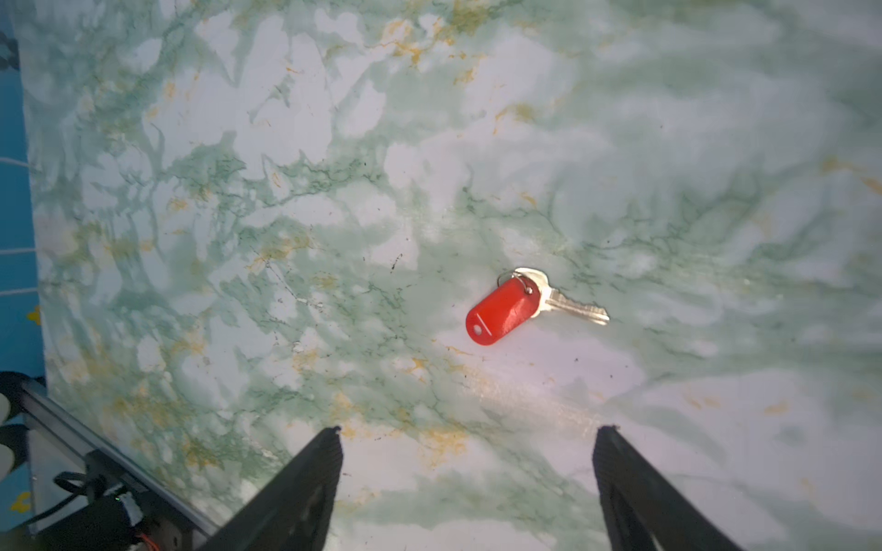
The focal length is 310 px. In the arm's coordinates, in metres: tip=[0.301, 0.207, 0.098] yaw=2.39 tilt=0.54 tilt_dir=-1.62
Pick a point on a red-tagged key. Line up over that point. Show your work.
Red-tagged key: at (503, 310)
Spot straight below the gripper: (518, 353)
Error right in the image ≈ -0.007 m
Error up in the image ≈ 0.024 m
Image right, in the arm's axes = (cos(yaw), sin(yaw)) = (cos(2.39), sin(2.39)) = (-0.731, 0.683)
Image up, in the arm's axes = (-sin(yaw), cos(yaw)) = (-0.683, -0.731)
Move = error right · image right + error up · image up = -0.007 · (-0.731, 0.683) + 0.024 · (-0.683, -0.731) = (-0.011, -0.022) m
Target = tip + move = (0.301, 0.207) + (-0.011, -0.022) = (0.290, 0.185) m
Length of the move = √((-0.011)² + (-0.022)²) = 0.025 m
Lined up already (within 0.02 m)? 0.025 ≥ 0.02, so no
